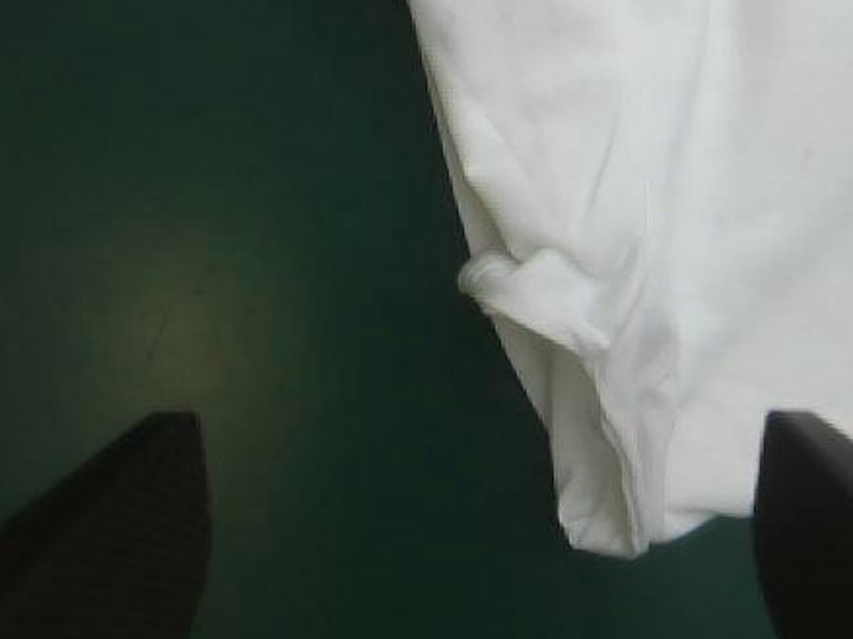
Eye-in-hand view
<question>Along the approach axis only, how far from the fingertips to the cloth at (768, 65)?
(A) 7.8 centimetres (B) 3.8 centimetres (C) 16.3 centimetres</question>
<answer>(C) 16.3 centimetres</answer>
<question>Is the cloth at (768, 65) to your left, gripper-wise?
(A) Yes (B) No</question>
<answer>(B) No</answer>
